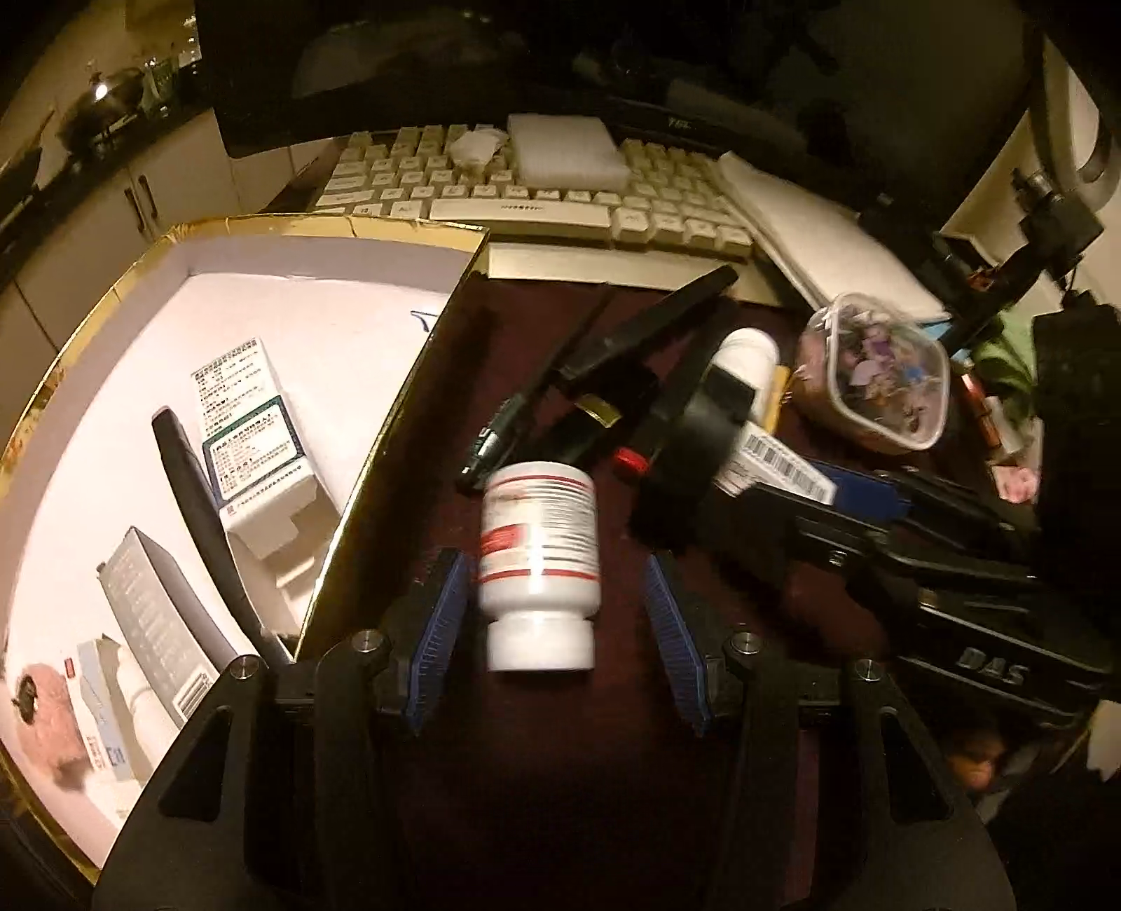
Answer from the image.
Would carrying the white bottle at [537, 553] to the gold-rimmed box at [232, 232] move it farther from the camera or closer to the camera? Format: JSON
Answer: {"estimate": "farther"}
The gold-rimmed box at [232, 232] is the goal: which vertical direction on screen gets the white bottle at [537, 553] there? Format: JSON
Answer: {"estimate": "up"}
Quick check: is the white bottle at [537, 553] more than 8 cm wide? Format: JSON
Answer: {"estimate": false}
The white bottle at [537, 553] is where the gold-rimmed box at [232, 232] has to end up. Which way does it move, left or right? Format: JSON
Answer: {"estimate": "right"}
